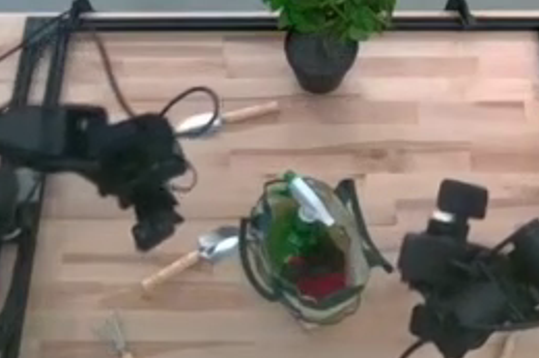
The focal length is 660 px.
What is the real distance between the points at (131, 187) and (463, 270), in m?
0.423
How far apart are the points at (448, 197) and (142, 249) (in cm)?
38.8
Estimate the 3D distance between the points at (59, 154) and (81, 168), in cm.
3.7
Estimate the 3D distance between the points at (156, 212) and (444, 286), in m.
0.367
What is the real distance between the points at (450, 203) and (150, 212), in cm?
37.7
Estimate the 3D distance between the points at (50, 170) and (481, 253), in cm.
49.6
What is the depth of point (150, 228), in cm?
83.8
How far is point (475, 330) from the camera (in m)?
0.633
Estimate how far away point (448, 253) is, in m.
0.726
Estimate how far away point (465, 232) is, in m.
0.779
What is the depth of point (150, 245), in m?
0.844
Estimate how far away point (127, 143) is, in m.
0.778
